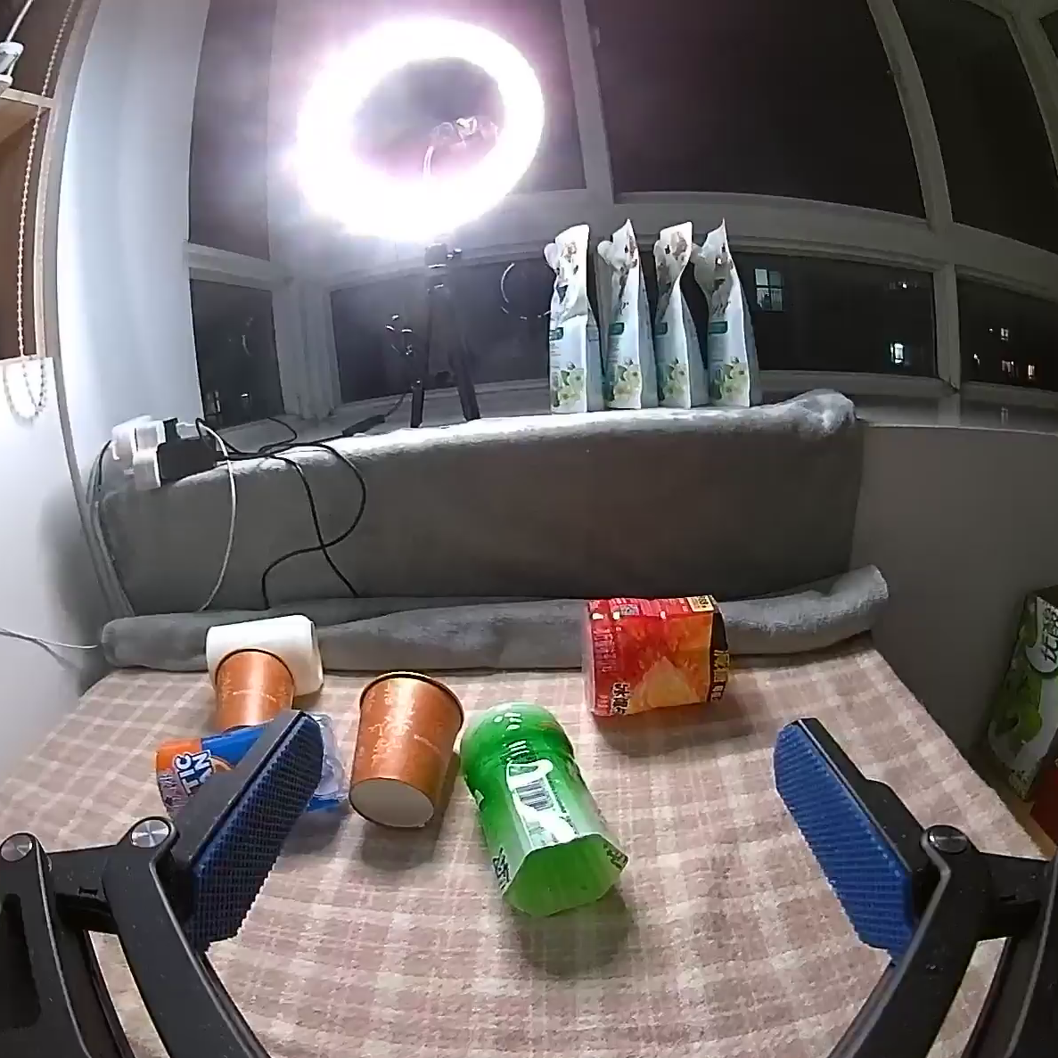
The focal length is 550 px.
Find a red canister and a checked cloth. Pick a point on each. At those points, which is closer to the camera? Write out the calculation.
Red canister: at (652, 656), depth ≈ 35.6 cm
Checked cloth: at (451, 981), depth ≈ 20.1 cm
Compare the depths: 20.1 < 35.6
Closer to the camera: checked cloth
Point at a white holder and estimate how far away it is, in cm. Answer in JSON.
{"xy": [274, 635], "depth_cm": 42.2}
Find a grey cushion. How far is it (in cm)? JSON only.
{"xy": [541, 500], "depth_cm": 47.4}
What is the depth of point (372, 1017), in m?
0.179
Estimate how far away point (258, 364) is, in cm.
106.3
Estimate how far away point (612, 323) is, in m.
0.593
